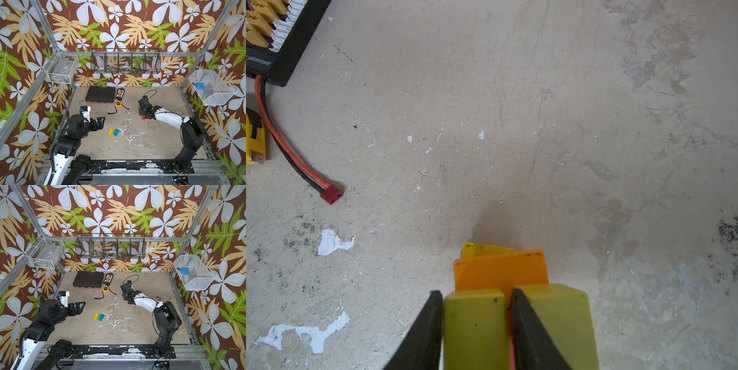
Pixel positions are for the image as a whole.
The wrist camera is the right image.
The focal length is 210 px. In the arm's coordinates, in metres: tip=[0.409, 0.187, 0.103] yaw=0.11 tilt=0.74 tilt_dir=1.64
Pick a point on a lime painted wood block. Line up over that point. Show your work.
Lime painted wood block: pixel (474, 330)
Spot straight below the gripper: (473, 303)
Gap right in the image: about 0.000 m
Gap up in the image: about -0.008 m
Image right, in the arm's axes = (cos(yaw), sin(yaw)) = (cos(0.11), sin(0.11)) = (0.994, 0.110)
Image up, in the arm's axes = (-sin(yaw), cos(yaw)) = (-0.110, 0.994)
Move = gap right * image right + gap up * image up = 0.000 * (0.994, 0.110) + (-0.008) * (-0.110, 0.994) = (0.001, -0.008) m
Goal = tip + move = (0.409, 0.187) + (0.001, -0.008) = (0.410, 0.179) m
Length of the move = sqrt(0.001^2 + (-0.008)^2) = 0.008 m
Lined up before moving (within 0.02 m)? 0.008 < 0.02, so yes
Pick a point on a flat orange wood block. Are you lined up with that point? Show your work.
Flat orange wood block: pixel (500, 269)
Spot straight below the gripper: (473, 303)
Gap right in the image: about 0.018 m
Gap up in the image: about 0.010 m
Image right, in the arm's axes = (cos(yaw), sin(yaw)) = (cos(0.11), sin(0.11)) = (0.994, 0.110)
Image up, in the arm's axes = (-sin(yaw), cos(yaw)) = (-0.110, 0.994)
Move = gap right * image right + gap up * image up = 0.018 * (0.994, 0.110) + 0.010 * (-0.110, 0.994) = (0.017, 0.012) m
Goal = tip + move = (0.409, 0.187) + (0.017, 0.012) = (0.426, 0.199) m
Length of the move = sqrt(0.017^2 + 0.012^2) = 0.021 m
Lined up (within 0.02 m)? 0.021 >= 0.02, so no
